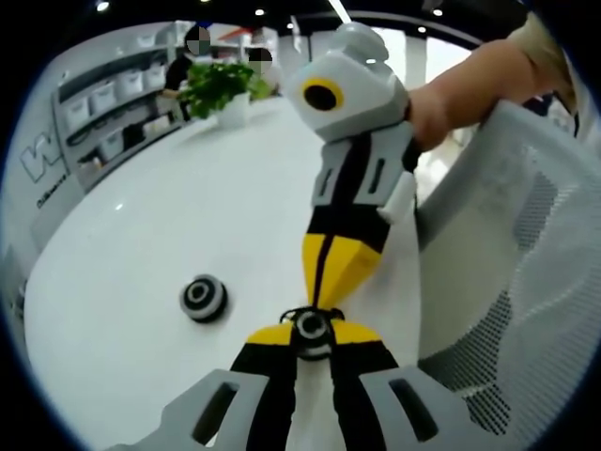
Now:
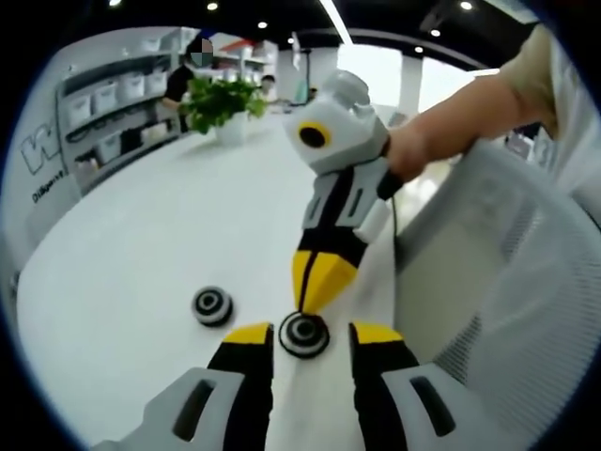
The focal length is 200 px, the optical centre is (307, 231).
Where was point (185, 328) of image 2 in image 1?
[175, 324]
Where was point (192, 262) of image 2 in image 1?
[187, 249]
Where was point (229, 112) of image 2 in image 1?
[229, 94]
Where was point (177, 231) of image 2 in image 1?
[172, 217]
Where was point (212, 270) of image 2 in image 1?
[207, 257]
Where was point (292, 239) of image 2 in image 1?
[298, 217]
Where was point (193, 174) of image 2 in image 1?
[193, 159]
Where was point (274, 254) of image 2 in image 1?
[277, 235]
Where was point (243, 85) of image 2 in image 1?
[242, 66]
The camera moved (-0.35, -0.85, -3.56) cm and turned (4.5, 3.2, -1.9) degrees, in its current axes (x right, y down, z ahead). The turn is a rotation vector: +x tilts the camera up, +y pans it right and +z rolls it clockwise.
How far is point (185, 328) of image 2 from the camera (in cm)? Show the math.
In image 1: (175, 324)
Lens distortion: too large to triangulate
Depth: about 16.1 cm
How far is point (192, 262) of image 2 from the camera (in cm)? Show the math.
In image 1: (187, 249)
Lens distortion: too large to triangulate
Depth: about 23.2 cm
